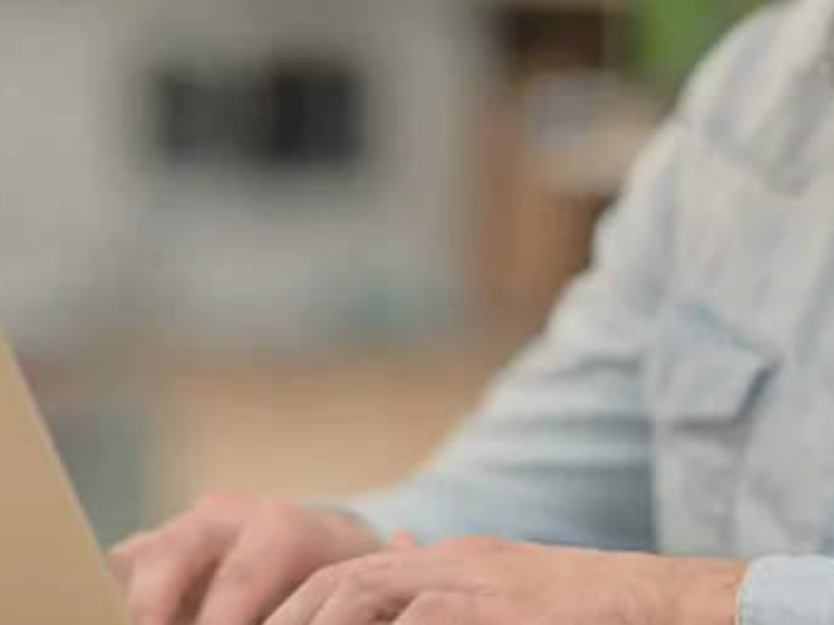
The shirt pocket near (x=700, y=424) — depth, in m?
approximately 1.92 m

